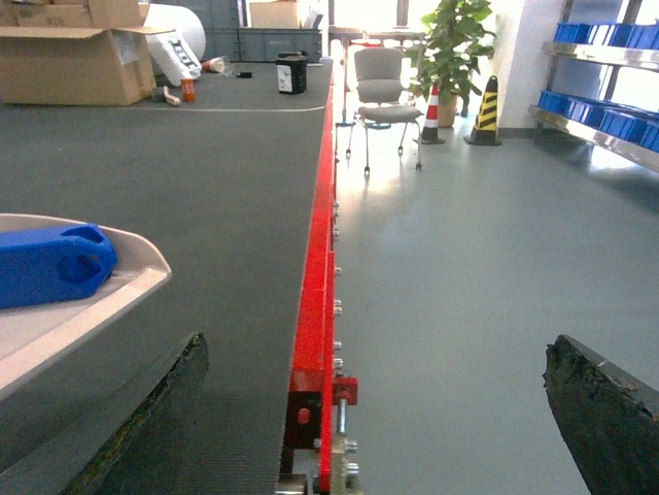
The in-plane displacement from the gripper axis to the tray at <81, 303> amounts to 188 mm to the left and 101 mm down.
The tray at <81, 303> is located 260 mm from the end effector's fingertips.
